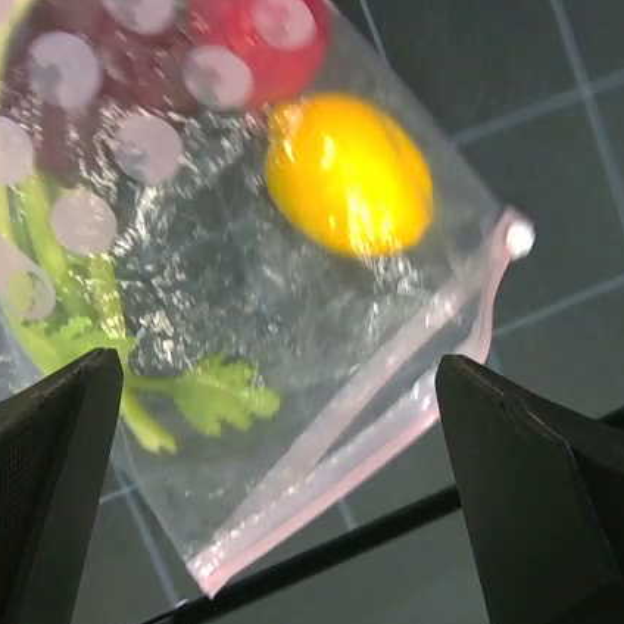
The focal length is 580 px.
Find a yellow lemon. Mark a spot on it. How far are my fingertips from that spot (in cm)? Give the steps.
Where the fingertips would meet: pixel (279, 366), depth ≈ 14.9 cm
Yellow lemon: pixel (348, 178), depth ≈ 24.7 cm
Forward = object depth - fingertip depth = 24.7 - 14.9 = 9.8 cm
Right of the fingertips ≈ 2.7 cm
Down from the fingertips ≈ -6.8 cm
Distance = √(forward² + right² + down²) = √(9.8² + 2.7² + (-6.8)²) = 12.2 cm
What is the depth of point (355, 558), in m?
0.320
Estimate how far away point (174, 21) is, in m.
0.219
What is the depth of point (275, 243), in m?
0.307
